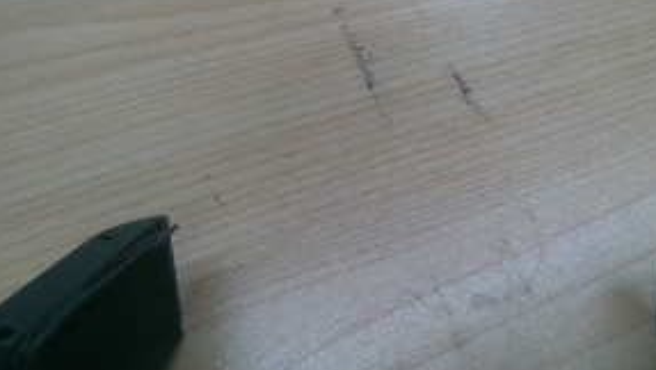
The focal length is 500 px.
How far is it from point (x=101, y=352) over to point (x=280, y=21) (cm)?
9.6 cm
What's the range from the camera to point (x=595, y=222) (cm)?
10.1 cm
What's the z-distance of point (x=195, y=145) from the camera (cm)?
11.8 cm
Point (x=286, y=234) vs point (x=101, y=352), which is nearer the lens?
point (x=101, y=352)
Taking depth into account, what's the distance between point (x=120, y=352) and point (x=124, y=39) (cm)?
9.3 cm
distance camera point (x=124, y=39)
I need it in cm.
13.6 cm
